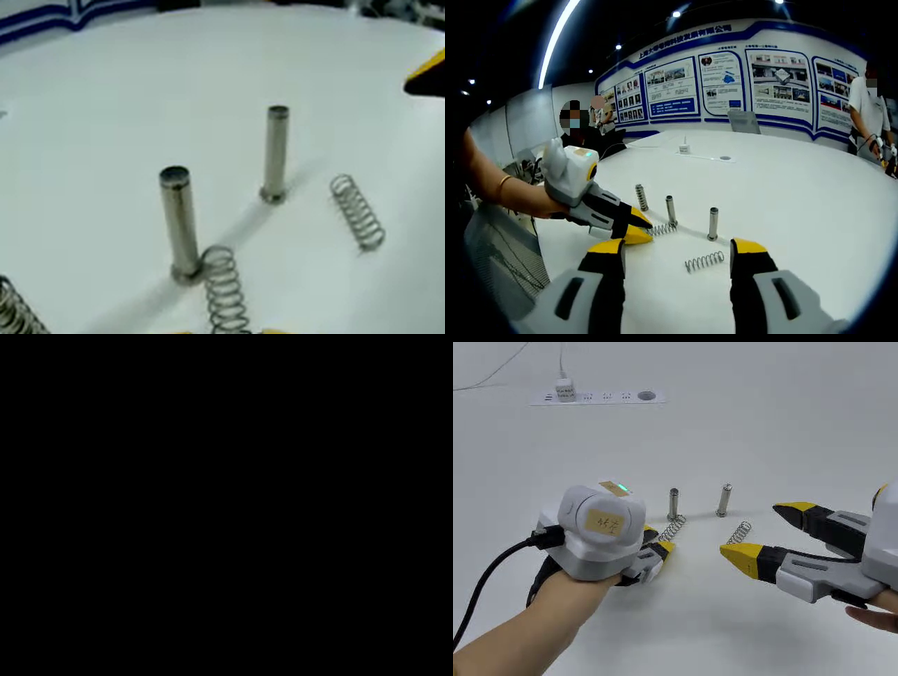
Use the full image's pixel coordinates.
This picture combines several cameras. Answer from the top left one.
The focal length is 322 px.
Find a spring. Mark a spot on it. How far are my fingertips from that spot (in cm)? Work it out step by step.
Where the fingertips would meet: pixel (229, 333), depth ≈ 11.6 cm
Spring: pixel (227, 302), depth ≈ 13.7 cm
Forward = object depth - fingertip depth = 13.7 - 11.6 = 2.1 cm
Right of the fingertips ≈ 0.0 cm
Down from the fingertips ≈ -0.5 cm
Straight-line distance = sqrt(forward^2 + right^2 + down^2) = sqrt(2.1^2 + 0.0^2 + (-0.5)^2) = 2.2 cm
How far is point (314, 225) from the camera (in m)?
0.176
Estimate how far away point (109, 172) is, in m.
0.225
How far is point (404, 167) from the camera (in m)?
0.221
